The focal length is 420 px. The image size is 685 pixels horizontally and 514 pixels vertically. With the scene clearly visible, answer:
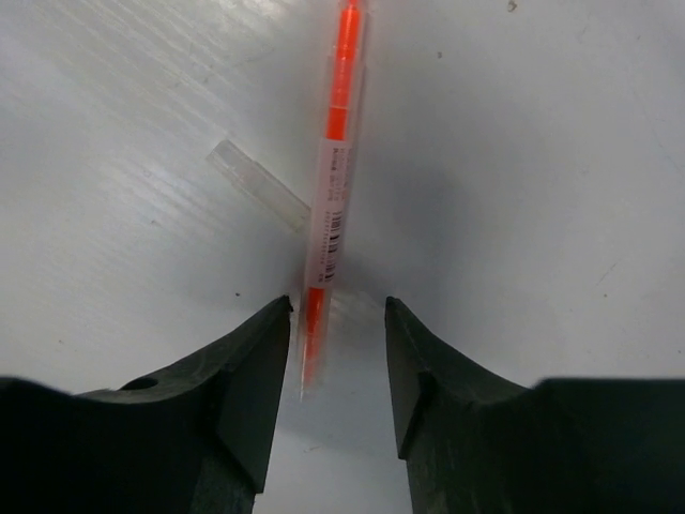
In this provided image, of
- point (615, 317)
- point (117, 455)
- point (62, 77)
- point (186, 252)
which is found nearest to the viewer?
point (117, 455)

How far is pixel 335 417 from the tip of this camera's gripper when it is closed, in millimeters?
55

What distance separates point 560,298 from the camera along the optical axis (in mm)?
158

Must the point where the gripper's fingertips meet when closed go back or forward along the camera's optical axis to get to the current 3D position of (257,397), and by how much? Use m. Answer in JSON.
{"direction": "back", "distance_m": 0.050}

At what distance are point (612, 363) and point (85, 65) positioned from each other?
0.21 metres

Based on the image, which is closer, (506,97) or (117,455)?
(117,455)

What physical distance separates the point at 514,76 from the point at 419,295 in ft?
0.25

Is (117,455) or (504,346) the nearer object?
(117,455)

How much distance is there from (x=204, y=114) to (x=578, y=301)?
14.7cm

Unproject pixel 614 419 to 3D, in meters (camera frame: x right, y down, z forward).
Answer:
(0.021, 0.013, 0.032)

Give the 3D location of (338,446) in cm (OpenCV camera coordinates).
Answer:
(-0.6, 8.3, 18.2)

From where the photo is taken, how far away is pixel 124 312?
0.473 ft

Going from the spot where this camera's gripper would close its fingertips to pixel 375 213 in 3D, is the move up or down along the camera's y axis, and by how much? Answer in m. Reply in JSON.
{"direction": "up", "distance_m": 0.032}

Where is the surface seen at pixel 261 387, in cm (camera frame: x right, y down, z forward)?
(-2.2, 3.3, 10.3)

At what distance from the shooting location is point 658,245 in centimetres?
15.2

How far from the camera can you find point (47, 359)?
0.492 feet

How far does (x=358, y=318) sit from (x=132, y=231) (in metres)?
0.08

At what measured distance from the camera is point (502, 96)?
4.90 inches

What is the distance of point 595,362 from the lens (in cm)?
17.4

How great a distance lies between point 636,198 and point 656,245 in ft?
0.07

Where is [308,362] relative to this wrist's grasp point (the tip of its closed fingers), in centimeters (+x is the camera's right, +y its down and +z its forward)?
(-1.0, 2.2, 1.0)

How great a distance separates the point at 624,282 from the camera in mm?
158

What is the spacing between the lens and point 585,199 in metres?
0.14

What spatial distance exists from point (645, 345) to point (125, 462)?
0.636ft

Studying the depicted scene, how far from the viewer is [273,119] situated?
4.78 inches

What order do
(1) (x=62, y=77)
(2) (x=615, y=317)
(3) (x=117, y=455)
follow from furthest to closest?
(2) (x=615, y=317), (1) (x=62, y=77), (3) (x=117, y=455)

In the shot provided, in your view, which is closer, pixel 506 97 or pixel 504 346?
pixel 506 97
